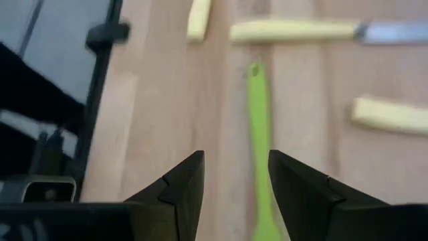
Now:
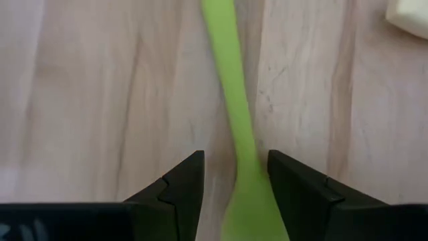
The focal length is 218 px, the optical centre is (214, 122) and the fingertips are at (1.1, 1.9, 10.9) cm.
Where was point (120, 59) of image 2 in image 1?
[181, 143]
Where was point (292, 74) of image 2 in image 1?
[299, 151]
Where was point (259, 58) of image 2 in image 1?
[276, 143]
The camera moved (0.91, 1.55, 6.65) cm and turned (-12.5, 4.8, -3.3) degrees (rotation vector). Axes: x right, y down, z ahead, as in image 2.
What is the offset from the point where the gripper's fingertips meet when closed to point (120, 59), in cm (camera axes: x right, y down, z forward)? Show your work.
Same point in image 1: (181, 143)
Lens distortion: small
Corrected for the turn = (181, 143) rotated by (12.5, -4.8, 3.3) degrees = (162, 93)
Disparity in x = 162 - 120 = 42 px
Pixels from centre = 162 - 214 = -52 px
Depth = (focal length · move right - pixels from centre · move ahead) / disparity = (218 · 0.91 - (-52) · 6.65) / 42 = (198.38 - (-345.8)) / 42 = 544.18 / 42 = 13.0 cm
Right of the camera = (x - centre x) · depth / focal length = (120 - 214) · 13.0 / 218 = -5.6 cm
Down from the camera = (y - centre y) · depth / focal length = (59 - 122) · 13.0 / 218 = -3.8 cm
From the fingertips = (right, down, depth) - fingertips = (-5.6, -3.8, 13.0) - (1.1, 1.9, 10.9) = (-6.7, -5.7, 2.1) cm
Between the fingers? no
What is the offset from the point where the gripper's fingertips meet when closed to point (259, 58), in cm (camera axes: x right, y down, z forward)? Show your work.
Same point in image 1: (276, 143)
Lens distortion: small
Corrected for the turn = (276, 143) rotated by (12.5, -4.8, 3.3) degrees = (257, 98)
Disparity in y = 98 - 58 = 40 px
Pixels from centre = 98 - 122 = -24 px
Depth = (focal length · move down - pixels from centre · move ahead) / disparity = (218 · 1.55 - (-24) · 6.65) / 40 = (337.9 - (-159.6)) / 40 = 497.5 / 40 = 12.4 cm
Right of the camera = (x - centre x) · depth / focal length = (259 - 214) · 12.4 / 218 = 2.6 cm
Down from the camera = (y - centre y) · depth / focal length = (58 - 122) · 12.4 / 218 = -3.6 cm
From the fingertips = (right, down, depth) - fingertips = (2.6, -3.6, 12.4) - (1.1, 1.9, 10.9) = (1.5, -5.5, 1.5) cm
Between the fingers? no
